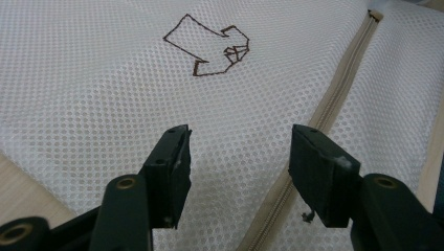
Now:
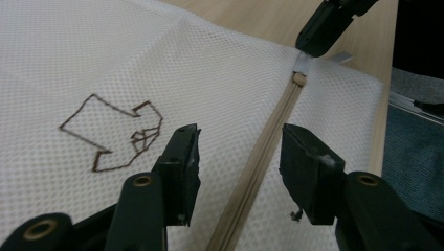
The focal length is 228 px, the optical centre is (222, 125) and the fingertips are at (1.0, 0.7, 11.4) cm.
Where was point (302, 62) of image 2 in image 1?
[377, 1]
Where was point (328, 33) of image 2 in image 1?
out of view
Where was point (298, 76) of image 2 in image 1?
[374, 13]
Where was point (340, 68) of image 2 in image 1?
[418, 7]
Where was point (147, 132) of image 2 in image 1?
[237, 48]
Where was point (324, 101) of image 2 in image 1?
[399, 37]
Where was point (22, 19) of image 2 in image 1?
out of view
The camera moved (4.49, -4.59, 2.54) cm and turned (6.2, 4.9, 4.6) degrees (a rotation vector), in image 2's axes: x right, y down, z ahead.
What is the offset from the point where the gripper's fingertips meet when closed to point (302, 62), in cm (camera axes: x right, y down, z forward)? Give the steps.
In image 1: (377, 1)
Lens distortion: small
Without the rotation = (377, 1) rotated by (-6.2, -4.9, -4.6) degrees = (335, 26)
Parallax in y = 26 - 62 = -36 px
Pixels from centre = 26 - 125 = -99 px
Depth = (focal length * move down - pixels from centre * move ahead) / parallax = (228 * (-4.59) - (-99) * 2.54) / (-36) = (-1046.52 - (-251.46)) / (-36) = -795.06 / (-36) = 22.1 cm
Right of the camera = (x - centre x) * depth / focal length = (302 - 222) * 22.1 / 228 = 7.8 cm
Down from the camera = (y - centre y) * depth / focal length = (62 - 125) * 22.1 / 228 = -6.1 cm
From the fingertips = (right, down, depth) - fingertips = (7.8, -6.1, 22.1) - (1.0, 0.7, 11.4) = (6.8, -6.8, 10.7) cm
Between the fingers? no
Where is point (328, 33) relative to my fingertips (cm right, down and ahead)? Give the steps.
In image 1: out of view, so can't triangulate
Depth ~ 18.3 cm
Right of the camera = (x - centre x) * depth / focal length = (328 - 222) * 18.3 / 228 = 8.5 cm
Down from the camera = (y - centre y) * depth / focal length = (33 - 125) * 18.3 / 228 = -7.4 cm
From the fingertips = (right, down, depth) - fingertips = (8.5, -7.4, 18.3) - (1.0, 0.7, 11.4) = (7.5, -8.1, 6.9) cm
Between the fingers? no
